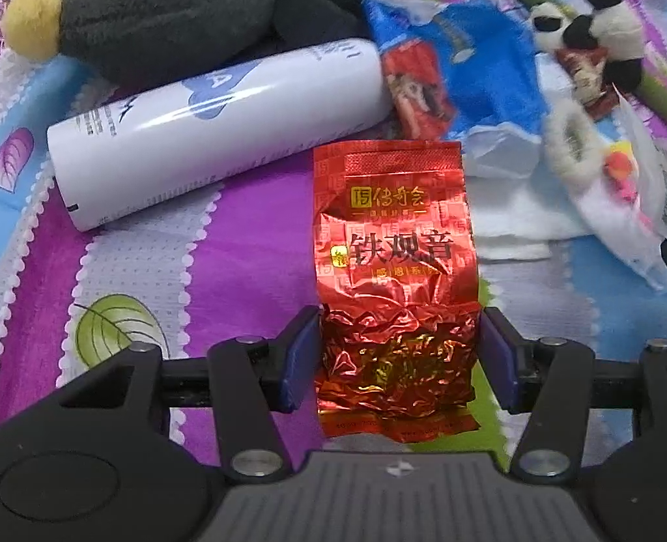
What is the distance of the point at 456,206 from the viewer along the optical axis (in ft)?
0.531

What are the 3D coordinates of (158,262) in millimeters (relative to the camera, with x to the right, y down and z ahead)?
(-88, -3, 236)

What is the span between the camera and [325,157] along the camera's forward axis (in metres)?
0.162

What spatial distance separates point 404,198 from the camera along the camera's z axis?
0.529 feet

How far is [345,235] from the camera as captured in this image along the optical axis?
158 millimetres

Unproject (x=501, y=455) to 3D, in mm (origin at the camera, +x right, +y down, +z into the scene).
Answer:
(72, 85, 199)

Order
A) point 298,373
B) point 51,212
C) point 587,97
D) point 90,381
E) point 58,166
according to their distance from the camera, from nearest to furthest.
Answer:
1. point 90,381
2. point 298,373
3. point 58,166
4. point 51,212
5. point 587,97

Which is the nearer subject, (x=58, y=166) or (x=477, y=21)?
(x=58, y=166)

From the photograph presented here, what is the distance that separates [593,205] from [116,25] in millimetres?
301

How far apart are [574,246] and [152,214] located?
24.4 cm

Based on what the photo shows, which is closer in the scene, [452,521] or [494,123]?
[452,521]

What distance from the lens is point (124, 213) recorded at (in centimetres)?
24.1

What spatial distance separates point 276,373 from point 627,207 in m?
0.269

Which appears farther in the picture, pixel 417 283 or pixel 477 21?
pixel 477 21

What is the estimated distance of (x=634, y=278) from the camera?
255mm

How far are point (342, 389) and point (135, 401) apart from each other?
81 millimetres

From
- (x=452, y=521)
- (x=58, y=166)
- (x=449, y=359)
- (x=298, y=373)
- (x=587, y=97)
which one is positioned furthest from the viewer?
(x=587, y=97)

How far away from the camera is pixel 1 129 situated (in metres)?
0.280

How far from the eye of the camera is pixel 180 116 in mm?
234

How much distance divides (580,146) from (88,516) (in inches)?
12.64

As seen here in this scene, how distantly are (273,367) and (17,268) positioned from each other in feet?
0.645

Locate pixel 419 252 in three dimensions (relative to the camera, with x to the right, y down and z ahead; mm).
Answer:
(28, -6, 157)

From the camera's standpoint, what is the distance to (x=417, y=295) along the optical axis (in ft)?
0.498
